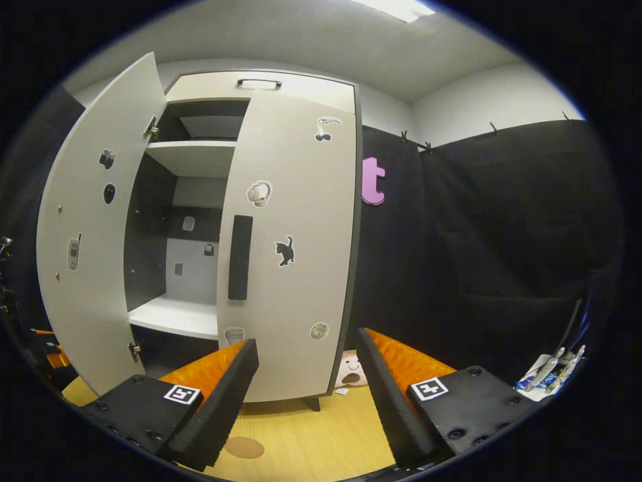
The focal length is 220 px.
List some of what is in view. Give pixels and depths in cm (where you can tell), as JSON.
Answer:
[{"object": "white shelf", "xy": [174, 314], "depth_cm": 39.4}, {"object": "black handle", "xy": [239, 258], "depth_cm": 30.9}, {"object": "pale cabinet", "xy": [275, 84]}]

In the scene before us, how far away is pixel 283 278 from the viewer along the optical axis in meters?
0.373

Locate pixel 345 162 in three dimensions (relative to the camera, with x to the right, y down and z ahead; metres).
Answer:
(0.055, -0.191, 0.430)

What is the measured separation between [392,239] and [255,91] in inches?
37.69

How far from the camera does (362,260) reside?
3.310 ft

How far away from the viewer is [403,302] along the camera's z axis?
1.091 meters

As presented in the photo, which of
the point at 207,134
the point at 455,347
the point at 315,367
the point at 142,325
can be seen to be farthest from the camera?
the point at 455,347

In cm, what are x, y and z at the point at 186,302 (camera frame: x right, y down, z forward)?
(-38.8, 20.5, 50.8)

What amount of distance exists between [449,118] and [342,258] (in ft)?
6.653

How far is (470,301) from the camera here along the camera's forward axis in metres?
0.892

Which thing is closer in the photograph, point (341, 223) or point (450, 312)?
point (341, 223)

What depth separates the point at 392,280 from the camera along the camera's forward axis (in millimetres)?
1065

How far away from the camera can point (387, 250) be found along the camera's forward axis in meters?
1.057

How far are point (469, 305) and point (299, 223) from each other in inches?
42.07

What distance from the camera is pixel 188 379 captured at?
7.0cm

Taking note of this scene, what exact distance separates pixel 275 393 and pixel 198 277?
47.5cm

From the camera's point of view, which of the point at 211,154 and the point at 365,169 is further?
the point at 365,169

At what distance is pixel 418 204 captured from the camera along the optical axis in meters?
1.142
